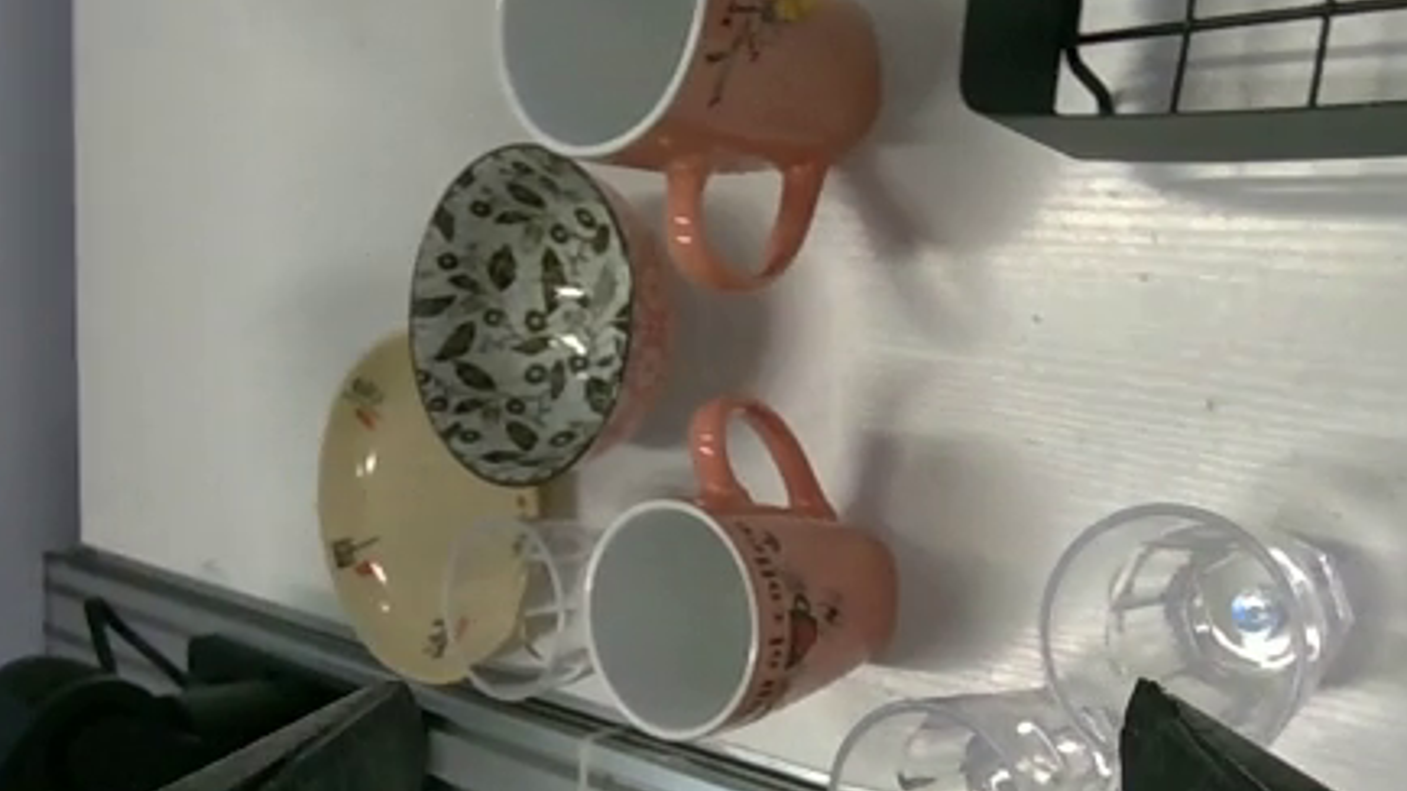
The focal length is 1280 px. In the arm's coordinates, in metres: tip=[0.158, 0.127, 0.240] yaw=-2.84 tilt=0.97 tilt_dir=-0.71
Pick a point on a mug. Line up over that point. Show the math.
Mug: pixel (614, 66)
Spot straight below the gripper: (1303, 569)
Gap right in the picture ~ -0.195 m
Gap up in the picture ~ 0.141 m
Picture right, in the arm's axes = (cos(yaw), sin(yaw)) = (cos(-2.84), sin(-2.84)) = (-0.955, -0.297)
Picture up, in the arm's axes = (-sin(yaw), cos(yaw)) = (0.297, -0.955)
Move = gap right * picture right + gap up * picture up = -0.195 * (-0.955, -0.297) + 0.141 * (0.297, -0.955) = (0.228, -0.077) m
Target = tip + move = (0.158, 0.127) + (0.228, -0.077) = (0.386, 0.050) m
Length of the move = sqrt(0.228**2 + (-0.077)**2) = 0.241 m
Already lined up (within 0.02 m)? 0.241 >= 0.02, so no
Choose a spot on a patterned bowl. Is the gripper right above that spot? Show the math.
Patterned bowl: pixel (543, 277)
Spot straight below the gripper: (1303, 569)
Gap right in the picture ~ -0.260 m
Gap up in the picture ~ 0.086 m
Picture right, in the arm's axes = (cos(yaw), sin(yaw)) = (cos(-2.84), sin(-2.84)) = (-0.955, -0.297)
Picture up, in the arm's axes = (-sin(yaw), cos(yaw)) = (0.297, -0.955)
Move = gap right * picture right + gap up * picture up = -0.260 * (-0.955, -0.297) + 0.086 * (0.297, -0.955) = (0.274, -0.005) m
Target = tip + move = (0.158, 0.127) + (0.274, -0.005) = (0.432, 0.122) m
Length of the move = sqrt(0.274**2 + (-0.005)**2) = 0.274 m
Lined up (within 0.02 m)? 0.274 >= 0.02, so no
